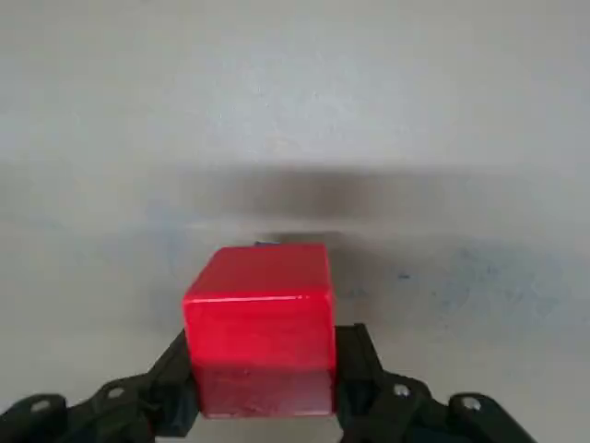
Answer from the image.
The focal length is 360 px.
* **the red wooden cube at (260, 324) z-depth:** 4.3 inches
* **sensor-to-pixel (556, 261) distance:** 8.7 inches
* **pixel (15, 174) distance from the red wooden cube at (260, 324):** 8.5 inches
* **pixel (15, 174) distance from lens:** 8.9 inches
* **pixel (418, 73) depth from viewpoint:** 8.0 inches
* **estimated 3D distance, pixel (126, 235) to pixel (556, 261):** 10.7 inches
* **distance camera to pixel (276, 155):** 8.5 inches
